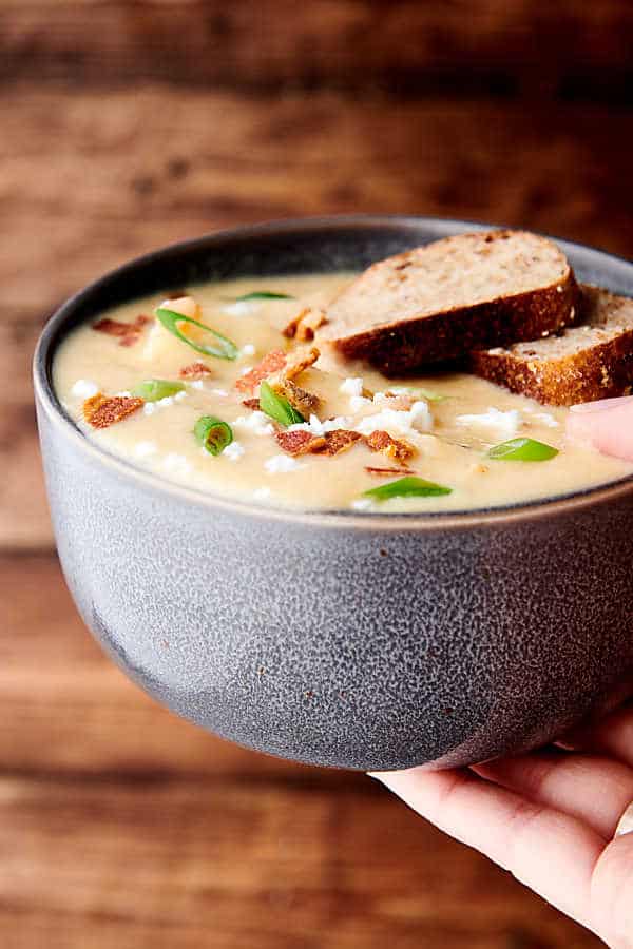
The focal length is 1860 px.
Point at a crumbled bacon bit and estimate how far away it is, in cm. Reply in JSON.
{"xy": [317, 442], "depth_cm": 37.0}
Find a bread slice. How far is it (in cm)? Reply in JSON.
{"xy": [454, 301], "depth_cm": 43.2}
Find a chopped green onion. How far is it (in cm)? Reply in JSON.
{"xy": [407, 489], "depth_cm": 35.6}
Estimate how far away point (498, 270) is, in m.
0.443
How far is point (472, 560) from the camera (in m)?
0.343
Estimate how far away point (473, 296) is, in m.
0.432
